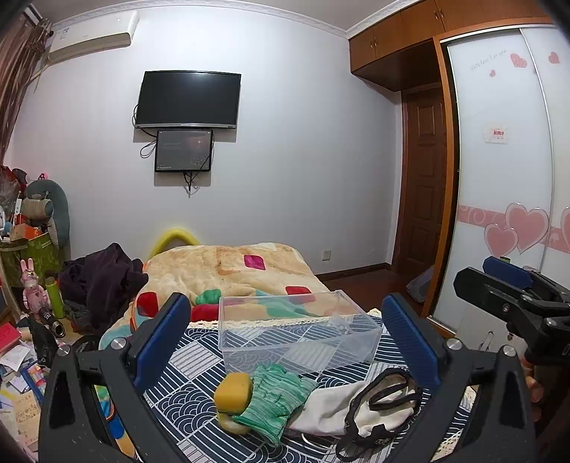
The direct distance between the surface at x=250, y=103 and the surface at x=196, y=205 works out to 0.86 m.
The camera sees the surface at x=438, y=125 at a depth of 1.66 m.
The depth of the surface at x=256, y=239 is 1.80 m.
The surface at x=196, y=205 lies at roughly 1.56 m from the camera.
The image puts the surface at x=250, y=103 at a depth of 1.53 m.
